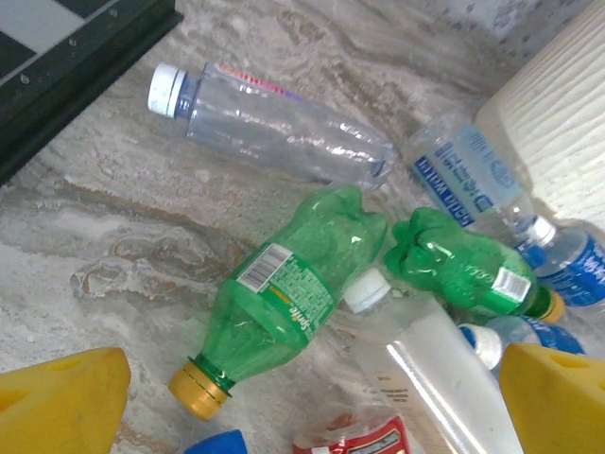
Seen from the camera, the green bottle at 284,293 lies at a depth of 19.7cm.
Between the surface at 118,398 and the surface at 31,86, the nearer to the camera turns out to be the surface at 118,398.
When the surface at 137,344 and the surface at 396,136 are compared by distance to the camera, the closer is the surface at 137,344.
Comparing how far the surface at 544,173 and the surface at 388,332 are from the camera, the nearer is the surface at 388,332.
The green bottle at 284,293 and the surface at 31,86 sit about 17.9cm from each other.
